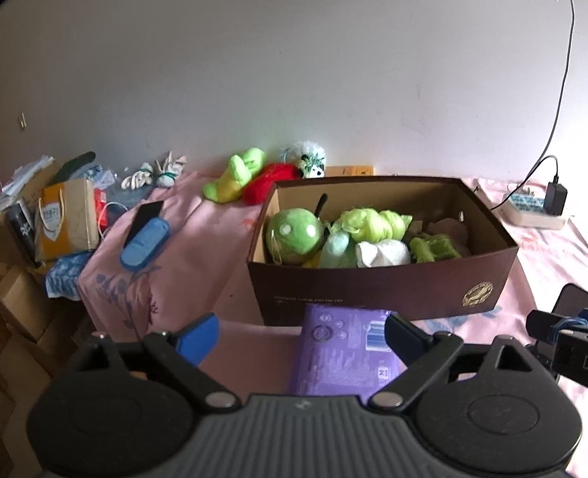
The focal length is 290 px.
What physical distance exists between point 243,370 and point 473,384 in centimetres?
29.7

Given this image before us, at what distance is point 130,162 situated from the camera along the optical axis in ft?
2.905

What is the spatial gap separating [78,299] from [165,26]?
2.537 ft

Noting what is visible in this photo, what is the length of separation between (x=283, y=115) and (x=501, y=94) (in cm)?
58.8

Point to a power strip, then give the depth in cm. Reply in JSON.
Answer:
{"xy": [532, 211], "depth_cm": 44.9}

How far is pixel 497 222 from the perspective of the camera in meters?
0.310

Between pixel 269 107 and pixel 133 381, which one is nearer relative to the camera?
pixel 133 381

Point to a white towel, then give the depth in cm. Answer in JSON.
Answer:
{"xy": [381, 252], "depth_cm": 31.9}

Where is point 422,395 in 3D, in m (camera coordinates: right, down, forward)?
(0.034, 0.042, 0.062)

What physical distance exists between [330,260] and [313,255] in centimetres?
4.1

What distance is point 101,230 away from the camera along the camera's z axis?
65.4cm

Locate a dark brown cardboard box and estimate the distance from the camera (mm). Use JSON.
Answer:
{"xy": [380, 284], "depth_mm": 283}

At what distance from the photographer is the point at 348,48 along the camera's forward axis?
1.843 ft

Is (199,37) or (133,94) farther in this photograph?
(133,94)

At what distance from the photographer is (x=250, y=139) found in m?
0.757

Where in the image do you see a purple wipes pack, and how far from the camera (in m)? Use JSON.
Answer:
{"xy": [342, 349], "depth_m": 0.248}

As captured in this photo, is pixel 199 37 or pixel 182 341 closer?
pixel 182 341

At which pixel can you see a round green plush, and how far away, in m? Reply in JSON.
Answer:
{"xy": [294, 234], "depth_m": 0.362}

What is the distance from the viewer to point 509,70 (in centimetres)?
46.3

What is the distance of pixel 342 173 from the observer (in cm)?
70.7

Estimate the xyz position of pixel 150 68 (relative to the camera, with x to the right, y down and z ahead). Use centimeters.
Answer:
(-44.1, -52.0, 67.1)

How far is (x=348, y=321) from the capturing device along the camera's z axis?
27.7 cm

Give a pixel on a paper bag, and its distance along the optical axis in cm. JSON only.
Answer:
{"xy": [67, 219], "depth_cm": 56.8}
